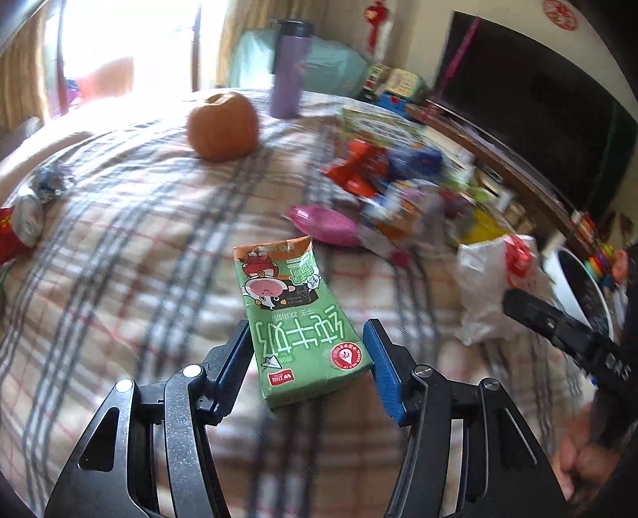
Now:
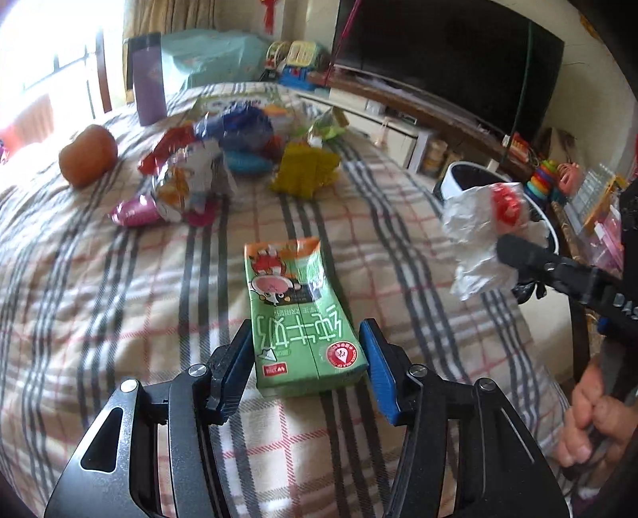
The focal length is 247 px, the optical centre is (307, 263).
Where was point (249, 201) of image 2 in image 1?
[435, 252]
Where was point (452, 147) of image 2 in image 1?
[527, 213]
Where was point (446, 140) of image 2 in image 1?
[524, 204]
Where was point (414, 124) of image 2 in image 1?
[498, 181]
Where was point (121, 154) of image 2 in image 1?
[261, 141]
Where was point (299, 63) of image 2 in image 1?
[399, 92]
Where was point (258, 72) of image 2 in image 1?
[355, 90]
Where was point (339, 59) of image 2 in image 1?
[437, 98]
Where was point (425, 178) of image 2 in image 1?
hidden
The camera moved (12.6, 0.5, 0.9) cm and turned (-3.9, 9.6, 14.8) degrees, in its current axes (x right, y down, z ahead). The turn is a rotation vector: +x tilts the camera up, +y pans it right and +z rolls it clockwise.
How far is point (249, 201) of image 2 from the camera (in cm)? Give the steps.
In image 1: (435, 252)
Lens distortion: too large to triangulate
Depth ≈ 21.1 cm
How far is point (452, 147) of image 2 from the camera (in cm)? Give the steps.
In image 1: (527, 213)
Lens distortion: too large to triangulate
Depth ≈ 99.3 cm
